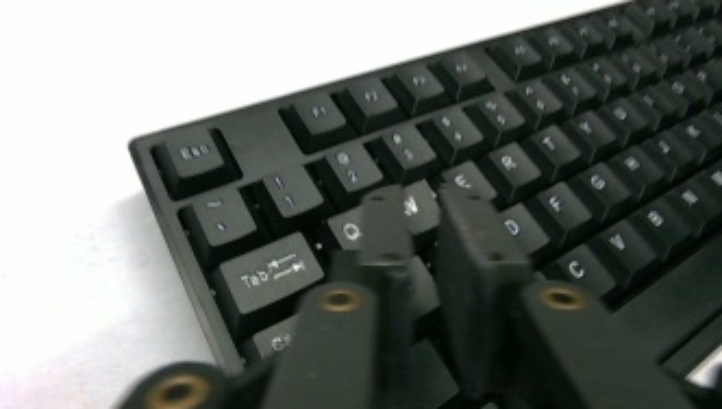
The keyboard near [529, 149] — depth? Give it in metres. Approximately 0.15 m.
The surface at [633, 220] — depth? Give it in metres. Approximately 0.14 m.
The surface at [249, 18] — depth? Give it in metres. Approximately 0.20 m.
The surface at [244, 296] — depth? Give it in metres. Approximately 0.11 m.
